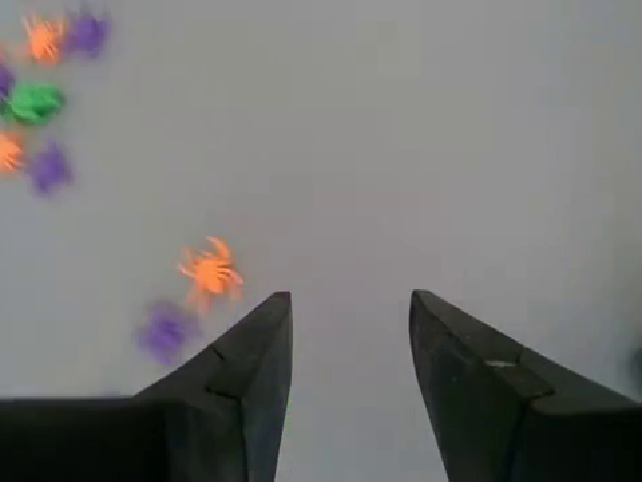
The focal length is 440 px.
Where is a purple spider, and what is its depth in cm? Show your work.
Position in the image: (50, 172)
Opposite edges: (32, 177), (65, 158)
Apparent span = sqrt((65 - 32)^2 + (177 - 158)^2) = 38 px
Physical span ≈ 2.0 cm
Distance from the camera = focal length * physical span / apparent span = 440 * 2.0 / 38 = 23.2 cm
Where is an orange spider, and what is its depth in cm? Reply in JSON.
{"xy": [47, 31], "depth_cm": 22.3}
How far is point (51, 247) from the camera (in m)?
0.21
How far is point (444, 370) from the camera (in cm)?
8.5
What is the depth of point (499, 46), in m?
0.17
